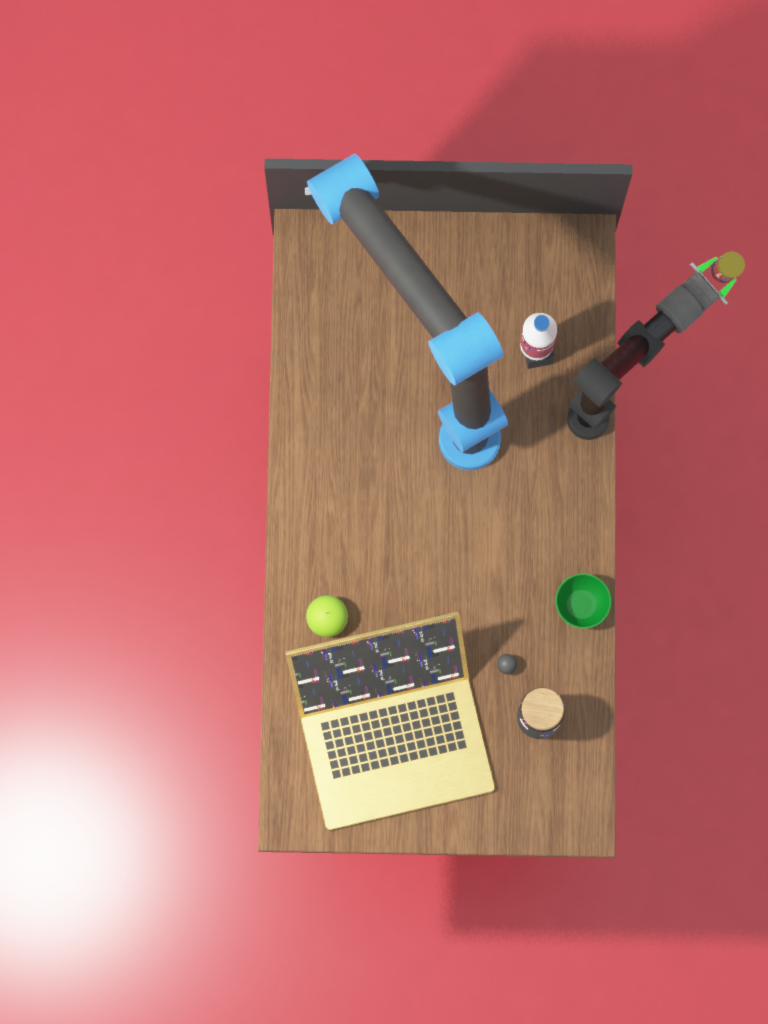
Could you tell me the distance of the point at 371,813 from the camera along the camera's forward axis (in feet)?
17.137

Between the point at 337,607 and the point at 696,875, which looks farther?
the point at 696,875

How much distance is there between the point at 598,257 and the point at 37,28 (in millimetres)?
1746

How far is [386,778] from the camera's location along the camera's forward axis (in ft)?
17.180

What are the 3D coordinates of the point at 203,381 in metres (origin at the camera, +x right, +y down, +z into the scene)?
(-0.417, -0.302, 6.322)

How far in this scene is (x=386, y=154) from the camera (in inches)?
253.19

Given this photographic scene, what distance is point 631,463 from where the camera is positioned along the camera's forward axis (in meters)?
6.286

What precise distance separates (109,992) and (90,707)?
25.04 inches

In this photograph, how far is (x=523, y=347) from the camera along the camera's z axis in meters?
5.302

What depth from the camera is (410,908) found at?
19.969 ft

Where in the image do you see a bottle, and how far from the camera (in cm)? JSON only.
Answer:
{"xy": [538, 336], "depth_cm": 520.7}

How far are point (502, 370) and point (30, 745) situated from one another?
4.943 ft

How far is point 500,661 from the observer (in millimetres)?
5258

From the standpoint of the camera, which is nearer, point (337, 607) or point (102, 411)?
point (337, 607)

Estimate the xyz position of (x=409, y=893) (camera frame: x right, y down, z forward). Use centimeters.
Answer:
(5.7, 85.0, 609.3)

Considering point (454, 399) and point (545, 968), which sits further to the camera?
point (545, 968)

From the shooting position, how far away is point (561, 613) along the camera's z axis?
5.285 m

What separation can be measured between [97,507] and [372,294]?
1.123 meters

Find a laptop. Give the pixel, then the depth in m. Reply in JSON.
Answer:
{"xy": [390, 721], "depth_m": 5.258}
